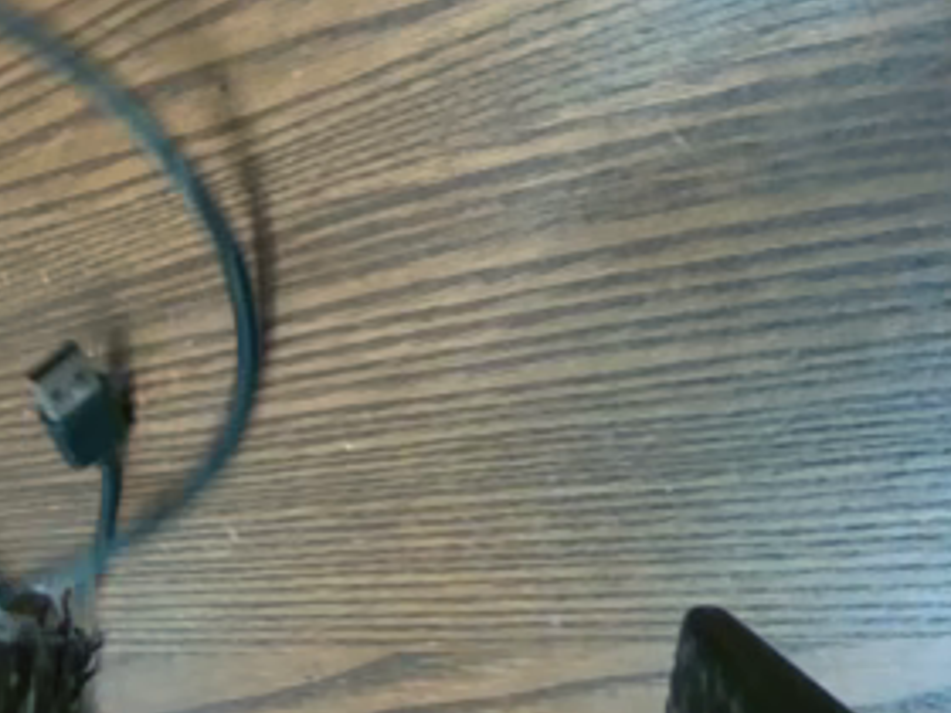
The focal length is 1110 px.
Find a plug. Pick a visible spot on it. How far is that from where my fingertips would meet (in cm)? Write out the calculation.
Where the fingertips would meet: at (389, 660), depth ≈ 9.5 cm
Plug: at (73, 392), depth ≈ 23.9 cm
Ahead = object depth - fingertip depth = 23.9 - 9.5 = 14.4 cm
Right of the fingertips ≈ -6.9 cm
Down from the fingertips ≈ -0.5 cm
Distance = sqrt(ahead^2 + right^2 + down^2) = sqrt(14.4^2 + (-6.9)^2 + (-0.5)^2) = 16.0 cm
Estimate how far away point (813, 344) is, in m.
0.16
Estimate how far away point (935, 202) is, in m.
0.15
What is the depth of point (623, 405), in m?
0.18
